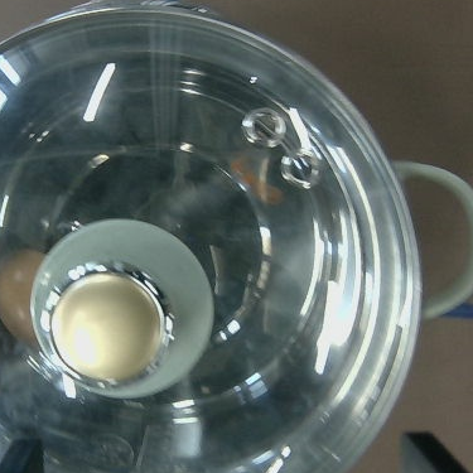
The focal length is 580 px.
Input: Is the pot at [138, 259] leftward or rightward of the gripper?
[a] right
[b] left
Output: b
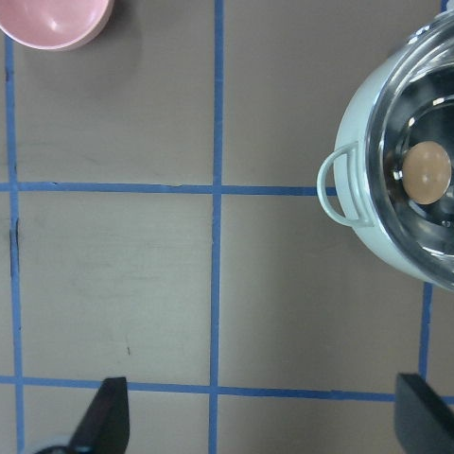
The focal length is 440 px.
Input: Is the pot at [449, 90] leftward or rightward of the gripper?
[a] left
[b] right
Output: b
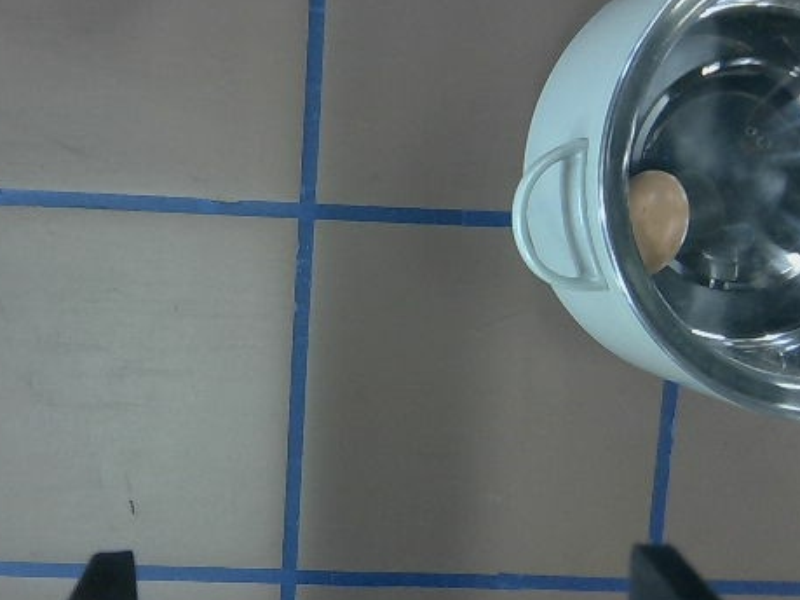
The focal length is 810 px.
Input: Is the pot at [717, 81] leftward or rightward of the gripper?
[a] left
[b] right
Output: b
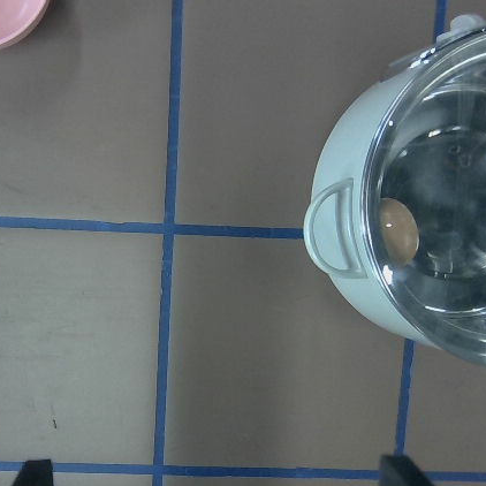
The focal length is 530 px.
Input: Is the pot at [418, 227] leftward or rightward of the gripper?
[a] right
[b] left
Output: a
